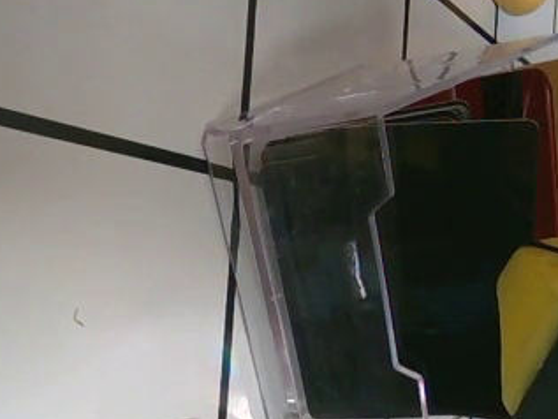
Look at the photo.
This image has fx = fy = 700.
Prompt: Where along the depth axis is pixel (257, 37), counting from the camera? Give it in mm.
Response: 217

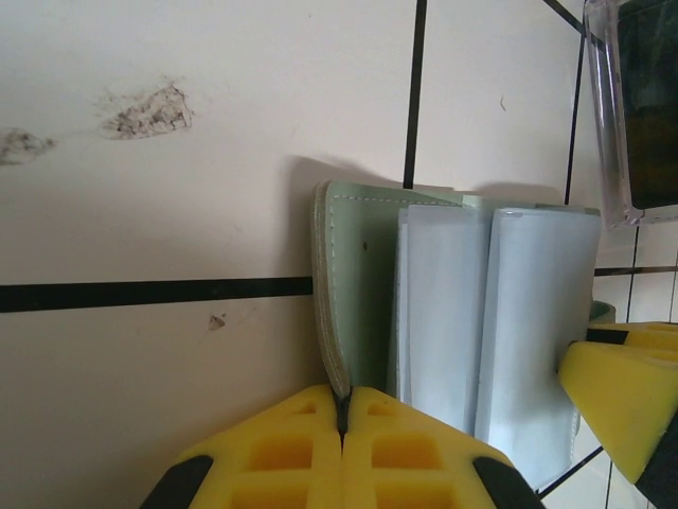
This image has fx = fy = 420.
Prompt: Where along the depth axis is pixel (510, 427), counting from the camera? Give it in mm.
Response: 134

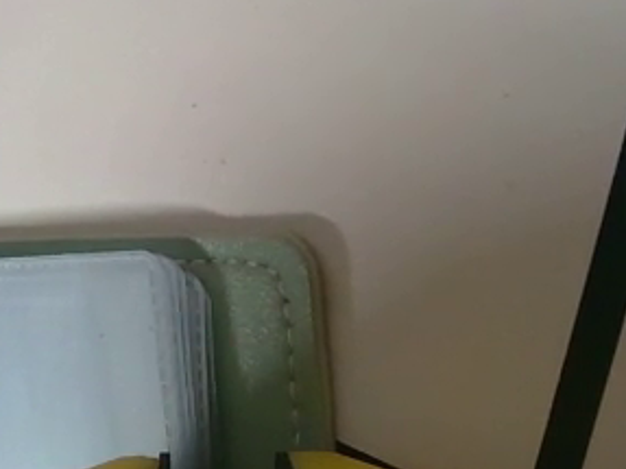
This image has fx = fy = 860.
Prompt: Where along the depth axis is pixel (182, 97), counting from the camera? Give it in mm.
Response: 101

